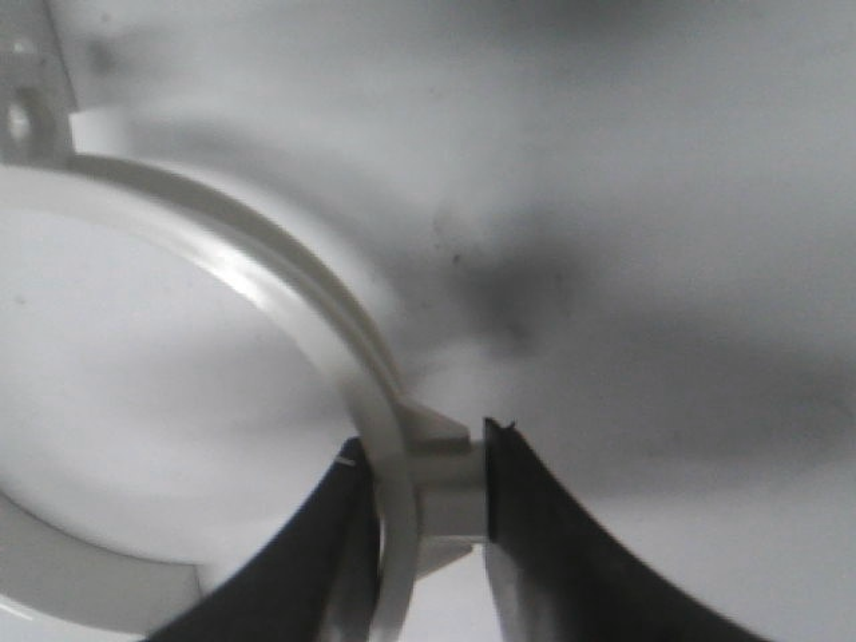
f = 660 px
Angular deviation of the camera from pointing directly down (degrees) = 23 degrees
